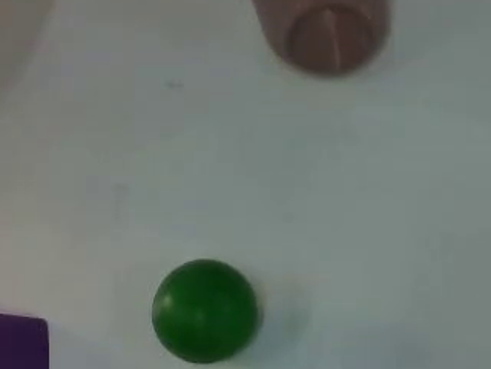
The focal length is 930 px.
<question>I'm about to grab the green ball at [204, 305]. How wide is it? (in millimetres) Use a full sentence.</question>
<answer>To fit around the green ball at [204, 305], the fingers should spread 44 millimetres.</answer>
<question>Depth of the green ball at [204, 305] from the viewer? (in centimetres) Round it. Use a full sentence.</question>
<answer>The green ball at [204, 305] lies at roughly 38 centimetres from the camera.</answer>
